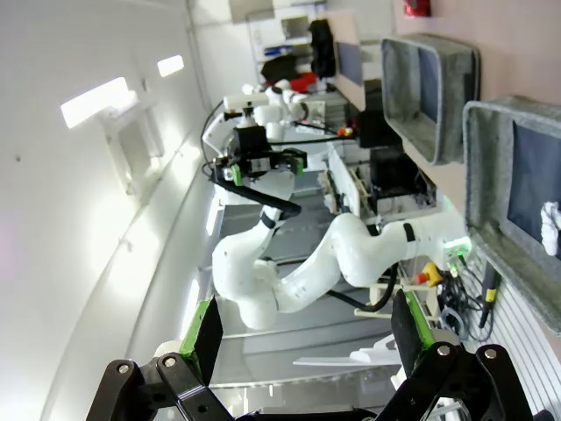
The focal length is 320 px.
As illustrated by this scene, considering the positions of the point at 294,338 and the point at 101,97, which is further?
the point at 294,338

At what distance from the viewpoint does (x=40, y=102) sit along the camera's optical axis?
1.603 m

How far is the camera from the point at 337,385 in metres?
2.636

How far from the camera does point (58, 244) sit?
167.3 centimetres

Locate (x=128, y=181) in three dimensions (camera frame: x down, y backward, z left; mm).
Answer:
(-340, -2703, 1432)

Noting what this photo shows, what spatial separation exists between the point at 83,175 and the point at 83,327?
110.1 cm

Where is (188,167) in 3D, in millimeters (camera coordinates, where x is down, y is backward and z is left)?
(-717, -4414, 1358)

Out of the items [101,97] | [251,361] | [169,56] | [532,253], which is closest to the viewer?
[532,253]

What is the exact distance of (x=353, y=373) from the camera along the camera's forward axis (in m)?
2.706

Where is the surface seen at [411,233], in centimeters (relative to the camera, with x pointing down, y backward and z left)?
(4.3, -82.6, -34.9)

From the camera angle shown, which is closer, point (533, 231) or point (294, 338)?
point (533, 231)

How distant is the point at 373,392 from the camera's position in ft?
8.231

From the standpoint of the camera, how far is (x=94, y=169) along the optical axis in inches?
86.42

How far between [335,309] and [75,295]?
254.0 cm

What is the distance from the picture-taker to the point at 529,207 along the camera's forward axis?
370mm

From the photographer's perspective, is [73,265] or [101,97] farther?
[101,97]

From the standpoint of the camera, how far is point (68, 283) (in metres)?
1.690

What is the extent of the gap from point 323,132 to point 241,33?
4613 mm

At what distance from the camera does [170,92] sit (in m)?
4.161

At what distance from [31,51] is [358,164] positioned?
9.753 feet

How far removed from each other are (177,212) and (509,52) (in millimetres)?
3767

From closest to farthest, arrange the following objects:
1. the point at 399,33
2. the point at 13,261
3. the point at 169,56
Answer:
the point at 399,33, the point at 13,261, the point at 169,56

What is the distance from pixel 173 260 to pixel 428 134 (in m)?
3.150
